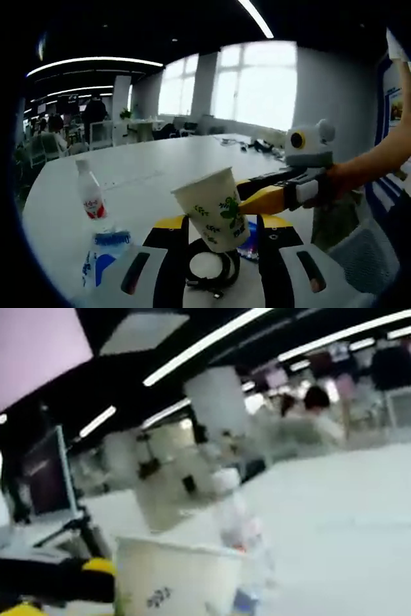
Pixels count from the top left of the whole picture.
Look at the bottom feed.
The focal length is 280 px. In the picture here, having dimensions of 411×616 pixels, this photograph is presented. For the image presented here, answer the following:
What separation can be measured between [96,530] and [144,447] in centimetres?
349.9

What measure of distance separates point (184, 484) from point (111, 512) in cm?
309.5

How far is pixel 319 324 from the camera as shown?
14.938ft

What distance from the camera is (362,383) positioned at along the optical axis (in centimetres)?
291.7

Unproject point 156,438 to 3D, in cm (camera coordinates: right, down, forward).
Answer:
(-93.2, -46.7, 534.1)

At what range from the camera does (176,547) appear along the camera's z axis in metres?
0.114

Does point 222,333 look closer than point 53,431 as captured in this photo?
No

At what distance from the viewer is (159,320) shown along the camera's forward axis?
9.972 feet

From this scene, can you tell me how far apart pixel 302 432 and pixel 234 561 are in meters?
2.515

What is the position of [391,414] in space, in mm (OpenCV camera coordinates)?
(1393, -391, 1732)

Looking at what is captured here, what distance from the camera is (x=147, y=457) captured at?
17.511ft

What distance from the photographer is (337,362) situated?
294.2cm

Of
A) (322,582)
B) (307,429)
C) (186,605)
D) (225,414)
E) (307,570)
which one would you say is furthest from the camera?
(225,414)

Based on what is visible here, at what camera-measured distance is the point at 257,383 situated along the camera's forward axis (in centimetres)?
370.9

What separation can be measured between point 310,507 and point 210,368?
5.116m

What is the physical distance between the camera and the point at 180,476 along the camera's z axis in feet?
16.990

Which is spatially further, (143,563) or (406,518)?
(406,518)
